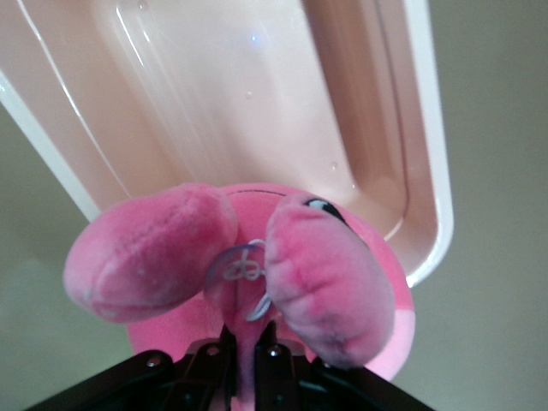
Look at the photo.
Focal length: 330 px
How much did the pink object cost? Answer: I can't tell its price from the photo.
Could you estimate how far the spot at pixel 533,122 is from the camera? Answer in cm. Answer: About 35.2 centimeters.
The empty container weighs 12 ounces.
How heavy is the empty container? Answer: The empty container weighs 12 ounces.
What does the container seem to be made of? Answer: Smooth plastic
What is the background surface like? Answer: A plain, grey-green surface
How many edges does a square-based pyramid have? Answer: Eight edges
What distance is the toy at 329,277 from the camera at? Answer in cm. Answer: About 10.2 centimeters.
